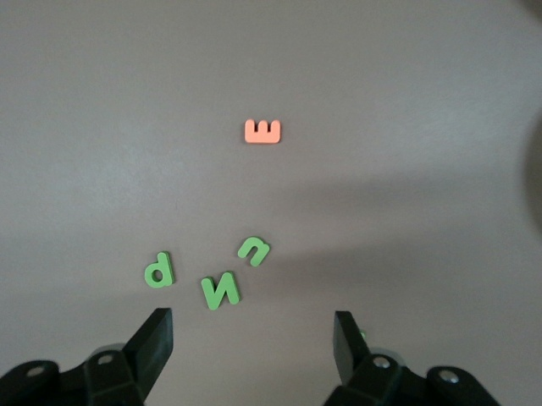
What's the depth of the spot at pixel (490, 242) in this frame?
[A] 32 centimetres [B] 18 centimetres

[A] 32 centimetres

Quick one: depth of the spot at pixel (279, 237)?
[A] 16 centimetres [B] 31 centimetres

[B] 31 centimetres

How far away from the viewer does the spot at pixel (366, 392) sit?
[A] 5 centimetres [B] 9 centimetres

[B] 9 centimetres

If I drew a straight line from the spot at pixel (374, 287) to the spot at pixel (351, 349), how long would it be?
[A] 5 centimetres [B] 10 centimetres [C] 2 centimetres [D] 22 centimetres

[D] 22 centimetres

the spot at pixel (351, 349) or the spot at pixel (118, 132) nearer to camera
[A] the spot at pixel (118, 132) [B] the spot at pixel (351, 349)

[B] the spot at pixel (351, 349)

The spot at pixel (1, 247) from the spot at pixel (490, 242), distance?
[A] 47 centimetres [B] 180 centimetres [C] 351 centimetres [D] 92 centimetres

[A] 47 centimetres

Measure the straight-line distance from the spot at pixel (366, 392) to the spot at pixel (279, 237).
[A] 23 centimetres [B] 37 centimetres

[A] 23 centimetres

